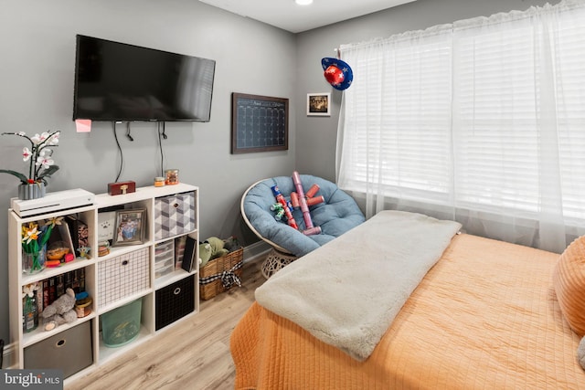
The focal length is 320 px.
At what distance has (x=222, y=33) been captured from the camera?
2.92 meters

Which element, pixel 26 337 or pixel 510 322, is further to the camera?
pixel 26 337

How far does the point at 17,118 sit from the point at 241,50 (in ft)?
6.27

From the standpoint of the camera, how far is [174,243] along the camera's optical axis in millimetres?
2426

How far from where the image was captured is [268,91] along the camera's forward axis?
135 inches

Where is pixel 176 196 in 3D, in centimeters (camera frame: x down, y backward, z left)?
(1, -230, 83)

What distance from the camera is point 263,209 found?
9.75ft

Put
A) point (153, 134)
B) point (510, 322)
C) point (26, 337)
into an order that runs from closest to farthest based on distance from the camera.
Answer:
1. point (510, 322)
2. point (26, 337)
3. point (153, 134)

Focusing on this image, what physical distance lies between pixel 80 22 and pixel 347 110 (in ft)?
7.43

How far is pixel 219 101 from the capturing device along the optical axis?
299cm

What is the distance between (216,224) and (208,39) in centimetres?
166

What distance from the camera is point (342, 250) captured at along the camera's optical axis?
1.99 metres

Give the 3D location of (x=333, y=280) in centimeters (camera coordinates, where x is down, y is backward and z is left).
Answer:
(43, -163, -21)

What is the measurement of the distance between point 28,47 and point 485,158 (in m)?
3.15

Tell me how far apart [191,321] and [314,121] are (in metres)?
2.37

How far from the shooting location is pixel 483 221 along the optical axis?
8.52 ft

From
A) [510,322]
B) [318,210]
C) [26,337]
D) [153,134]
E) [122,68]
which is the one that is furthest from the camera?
[318,210]

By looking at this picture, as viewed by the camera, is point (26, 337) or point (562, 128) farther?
point (562, 128)

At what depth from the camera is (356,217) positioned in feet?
10.2

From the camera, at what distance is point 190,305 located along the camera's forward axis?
8.14ft

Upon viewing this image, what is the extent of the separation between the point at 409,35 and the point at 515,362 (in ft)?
8.42

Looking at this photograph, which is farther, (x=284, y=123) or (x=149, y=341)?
(x=284, y=123)

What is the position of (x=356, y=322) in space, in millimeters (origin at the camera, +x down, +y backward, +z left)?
(518, -1303, -261)
